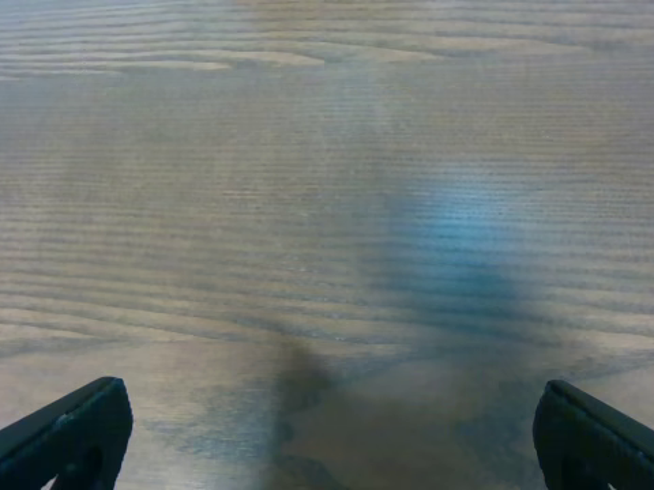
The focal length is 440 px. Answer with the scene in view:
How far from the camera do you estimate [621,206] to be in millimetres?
208

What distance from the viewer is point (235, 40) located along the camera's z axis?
302 mm

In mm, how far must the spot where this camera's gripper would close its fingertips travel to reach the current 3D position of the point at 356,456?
87

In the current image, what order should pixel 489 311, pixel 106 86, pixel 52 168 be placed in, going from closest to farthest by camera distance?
pixel 489 311 → pixel 52 168 → pixel 106 86

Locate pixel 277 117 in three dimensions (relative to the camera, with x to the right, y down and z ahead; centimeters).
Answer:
(-2.9, -7.5, 26.0)

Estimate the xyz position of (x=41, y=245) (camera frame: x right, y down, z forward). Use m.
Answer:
(-0.151, 0.000, 0.233)

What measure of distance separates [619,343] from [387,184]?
0.12 metres

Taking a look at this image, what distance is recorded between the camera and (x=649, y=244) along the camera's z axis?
0.20 m

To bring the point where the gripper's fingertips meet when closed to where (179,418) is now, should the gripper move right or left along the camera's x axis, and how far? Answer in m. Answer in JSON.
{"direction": "left", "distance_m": 0.060}

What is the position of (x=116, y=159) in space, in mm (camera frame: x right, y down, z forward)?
(-123, -50, 257)

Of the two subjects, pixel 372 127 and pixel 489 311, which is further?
pixel 372 127

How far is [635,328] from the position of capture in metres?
0.18

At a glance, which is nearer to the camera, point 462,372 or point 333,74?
point 462,372

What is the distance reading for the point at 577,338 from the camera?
0.591 feet

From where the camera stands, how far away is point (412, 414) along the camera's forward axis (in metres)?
0.17

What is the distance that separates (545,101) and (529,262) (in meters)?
0.10

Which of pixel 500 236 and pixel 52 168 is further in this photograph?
pixel 52 168

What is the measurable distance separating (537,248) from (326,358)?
0.355ft

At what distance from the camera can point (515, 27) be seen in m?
0.28

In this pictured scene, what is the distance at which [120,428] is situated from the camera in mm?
93

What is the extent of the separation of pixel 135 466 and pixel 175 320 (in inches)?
2.40

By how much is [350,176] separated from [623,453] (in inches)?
7.19

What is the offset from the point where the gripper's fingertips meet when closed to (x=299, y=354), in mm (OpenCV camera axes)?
(-11, 13, 94)

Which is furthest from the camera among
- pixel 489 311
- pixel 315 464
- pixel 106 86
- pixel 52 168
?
pixel 106 86

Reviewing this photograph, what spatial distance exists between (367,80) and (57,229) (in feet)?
0.64

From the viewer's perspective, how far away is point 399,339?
188 millimetres

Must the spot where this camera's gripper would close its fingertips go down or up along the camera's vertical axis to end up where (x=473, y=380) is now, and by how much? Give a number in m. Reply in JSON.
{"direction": "down", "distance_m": 0.020}
